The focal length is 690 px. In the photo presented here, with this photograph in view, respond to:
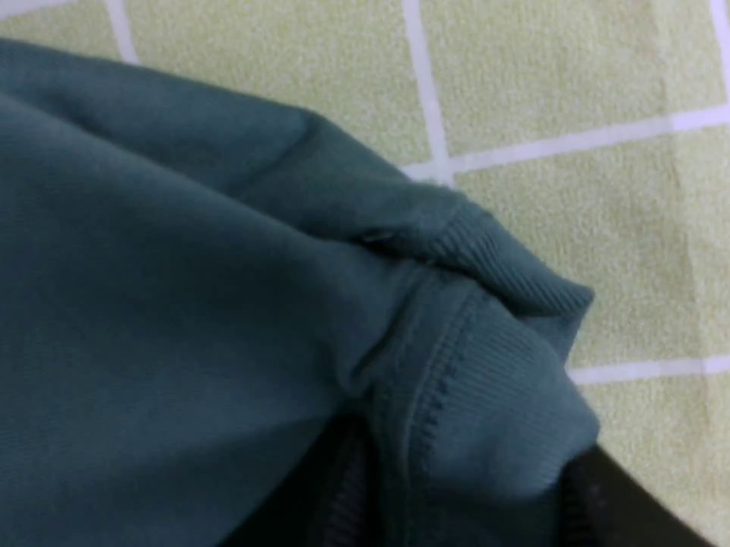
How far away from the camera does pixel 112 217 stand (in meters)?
0.122

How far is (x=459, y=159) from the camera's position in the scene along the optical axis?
0.128 metres

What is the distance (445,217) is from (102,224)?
0.059 metres

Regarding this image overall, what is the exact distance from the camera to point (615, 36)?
12.0 centimetres

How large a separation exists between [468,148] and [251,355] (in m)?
0.054

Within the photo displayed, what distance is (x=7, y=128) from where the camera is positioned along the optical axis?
123 mm

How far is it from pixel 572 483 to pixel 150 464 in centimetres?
7.5

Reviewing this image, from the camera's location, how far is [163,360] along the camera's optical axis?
0.125 meters

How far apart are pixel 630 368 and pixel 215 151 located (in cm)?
8.7

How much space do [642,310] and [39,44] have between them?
12.1 cm

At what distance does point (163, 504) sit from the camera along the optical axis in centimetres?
12.8

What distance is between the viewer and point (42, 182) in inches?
4.86

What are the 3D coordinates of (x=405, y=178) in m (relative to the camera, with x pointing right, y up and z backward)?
(0.007, 0.017, -0.126)

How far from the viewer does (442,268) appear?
0.375 feet

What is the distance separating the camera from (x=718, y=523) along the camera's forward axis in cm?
12.9

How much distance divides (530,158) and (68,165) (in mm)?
80

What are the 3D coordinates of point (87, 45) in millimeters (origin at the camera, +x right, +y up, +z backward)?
(-52, 43, -138)

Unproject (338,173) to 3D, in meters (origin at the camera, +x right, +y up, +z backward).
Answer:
(-0.005, 0.018, -0.124)
